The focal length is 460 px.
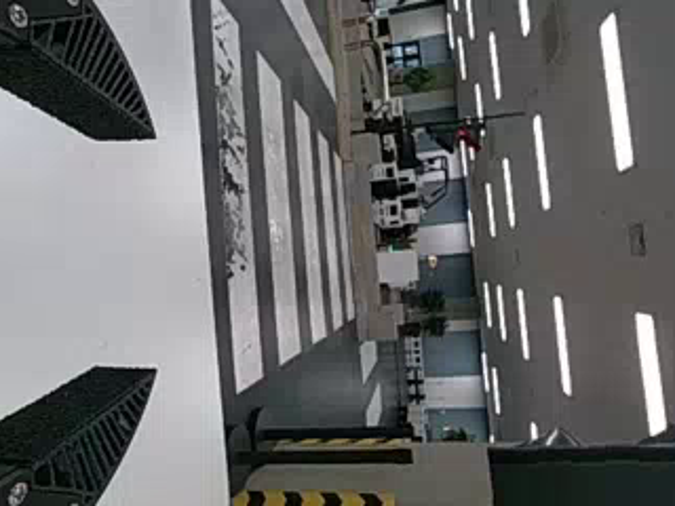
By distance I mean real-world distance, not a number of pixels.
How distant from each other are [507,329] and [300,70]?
7.57 meters

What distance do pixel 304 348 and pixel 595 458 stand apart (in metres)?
2.63

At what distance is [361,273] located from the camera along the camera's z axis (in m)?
7.14

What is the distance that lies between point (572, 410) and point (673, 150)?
3883 millimetres

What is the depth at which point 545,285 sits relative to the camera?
6634 millimetres

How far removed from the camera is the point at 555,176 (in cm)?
566.5

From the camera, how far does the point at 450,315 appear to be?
1350.6 centimetres

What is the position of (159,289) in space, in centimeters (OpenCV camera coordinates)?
(-19.2, 4.0, 48.3)

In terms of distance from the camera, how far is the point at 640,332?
372.9cm

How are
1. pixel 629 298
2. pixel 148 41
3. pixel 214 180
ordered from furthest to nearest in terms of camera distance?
pixel 629 298 → pixel 214 180 → pixel 148 41

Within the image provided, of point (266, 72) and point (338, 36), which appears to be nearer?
point (266, 72)

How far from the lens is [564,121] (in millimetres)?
5196

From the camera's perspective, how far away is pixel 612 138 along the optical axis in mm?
4000

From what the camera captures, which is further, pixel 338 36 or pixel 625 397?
pixel 338 36

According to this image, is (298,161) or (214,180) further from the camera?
(298,161)

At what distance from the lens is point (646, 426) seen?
381.6 cm

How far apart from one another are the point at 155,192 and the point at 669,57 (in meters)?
3.67

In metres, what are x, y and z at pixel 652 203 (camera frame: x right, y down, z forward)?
(2.296, -0.363, 3.425)

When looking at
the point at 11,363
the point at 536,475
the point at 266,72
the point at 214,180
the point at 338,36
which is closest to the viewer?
the point at 11,363

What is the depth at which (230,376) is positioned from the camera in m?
2.36

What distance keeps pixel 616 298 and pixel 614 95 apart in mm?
1751

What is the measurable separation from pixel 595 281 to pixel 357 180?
151.48 inches

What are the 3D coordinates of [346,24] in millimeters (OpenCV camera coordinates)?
(131, -3443, 6854)
